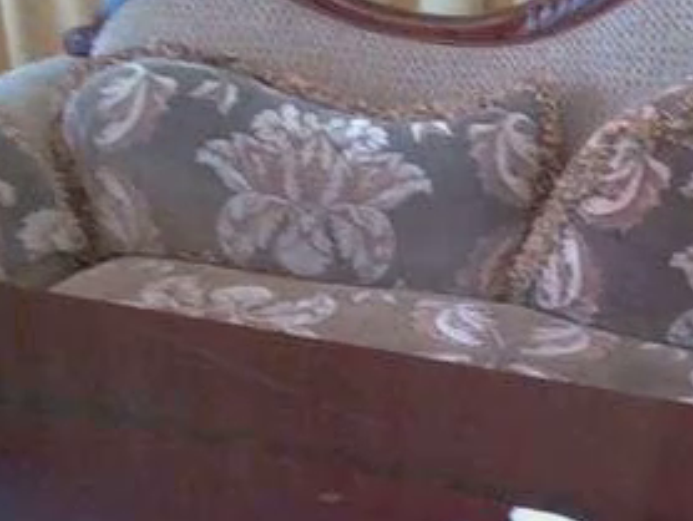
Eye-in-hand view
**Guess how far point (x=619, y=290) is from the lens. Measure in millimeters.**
The camera is 1204 millimeters from point (x=619, y=290).

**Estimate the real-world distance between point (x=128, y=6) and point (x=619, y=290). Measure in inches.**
Straight line: 36.6 inches.

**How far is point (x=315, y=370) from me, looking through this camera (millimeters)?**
The camera is 356 millimeters from point (x=315, y=370).

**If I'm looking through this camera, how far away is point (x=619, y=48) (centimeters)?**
139.5 centimeters.

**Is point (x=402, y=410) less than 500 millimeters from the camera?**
yes

